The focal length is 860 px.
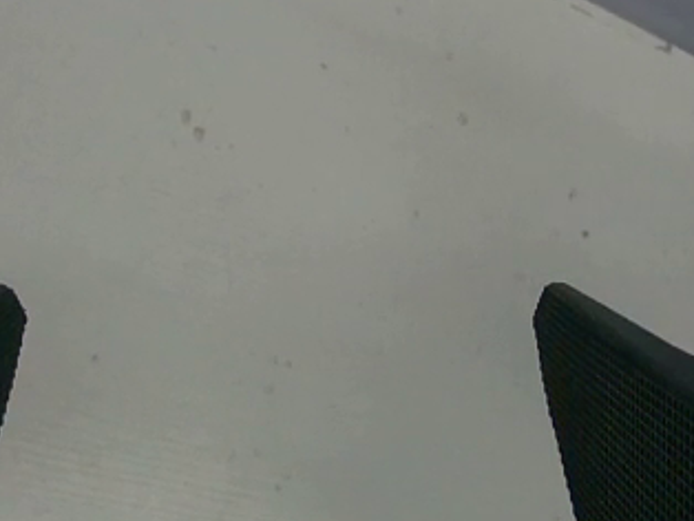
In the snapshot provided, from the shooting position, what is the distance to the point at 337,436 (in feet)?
1.384

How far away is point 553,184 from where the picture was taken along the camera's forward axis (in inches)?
21.97

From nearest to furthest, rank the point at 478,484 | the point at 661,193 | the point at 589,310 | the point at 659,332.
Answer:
the point at 589,310
the point at 478,484
the point at 659,332
the point at 661,193

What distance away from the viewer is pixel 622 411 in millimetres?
108

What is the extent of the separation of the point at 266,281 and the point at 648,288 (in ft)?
0.888

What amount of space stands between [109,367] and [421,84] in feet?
0.872

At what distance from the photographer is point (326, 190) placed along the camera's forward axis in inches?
18.48

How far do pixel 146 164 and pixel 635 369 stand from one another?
35.1 centimetres

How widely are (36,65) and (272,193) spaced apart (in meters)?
0.135

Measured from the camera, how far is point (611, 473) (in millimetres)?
114

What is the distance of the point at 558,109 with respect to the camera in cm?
58.7

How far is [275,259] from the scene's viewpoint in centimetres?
43.9

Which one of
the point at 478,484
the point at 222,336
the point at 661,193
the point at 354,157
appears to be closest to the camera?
the point at 222,336

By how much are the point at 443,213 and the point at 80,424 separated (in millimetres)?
239

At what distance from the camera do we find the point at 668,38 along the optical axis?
716 mm

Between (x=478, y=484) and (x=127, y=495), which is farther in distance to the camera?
(x=478, y=484)

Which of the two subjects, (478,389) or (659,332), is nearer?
(478,389)

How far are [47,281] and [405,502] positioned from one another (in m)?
0.200

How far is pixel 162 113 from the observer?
0.437 meters

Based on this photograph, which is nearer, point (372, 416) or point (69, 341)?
point (69, 341)

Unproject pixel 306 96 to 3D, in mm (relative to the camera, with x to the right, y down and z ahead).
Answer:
(-24, -94, 486)

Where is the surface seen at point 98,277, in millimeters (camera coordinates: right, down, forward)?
(-114, 7, 391)

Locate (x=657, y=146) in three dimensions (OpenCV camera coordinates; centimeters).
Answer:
(22.3, -8.3, 62.4)
